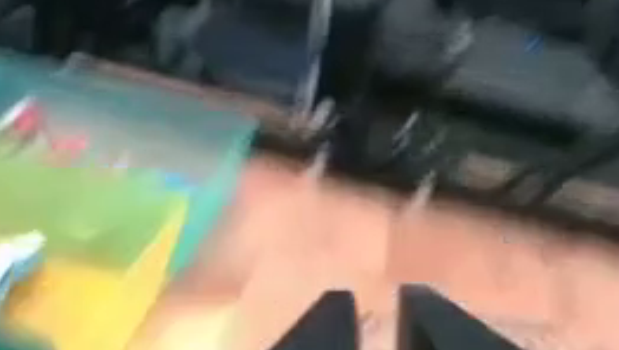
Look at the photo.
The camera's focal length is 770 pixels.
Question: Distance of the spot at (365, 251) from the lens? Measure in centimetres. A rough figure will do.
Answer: About 61 centimetres.

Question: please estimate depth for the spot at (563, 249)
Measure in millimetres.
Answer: About 714 millimetres.

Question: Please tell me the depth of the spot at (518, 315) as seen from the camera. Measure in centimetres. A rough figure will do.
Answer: About 57 centimetres.

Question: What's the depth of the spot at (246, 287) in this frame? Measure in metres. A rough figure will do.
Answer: About 0.51 metres.

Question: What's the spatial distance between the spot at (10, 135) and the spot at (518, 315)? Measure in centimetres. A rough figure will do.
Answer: About 43 centimetres.

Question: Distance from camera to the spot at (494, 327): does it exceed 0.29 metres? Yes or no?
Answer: Yes.

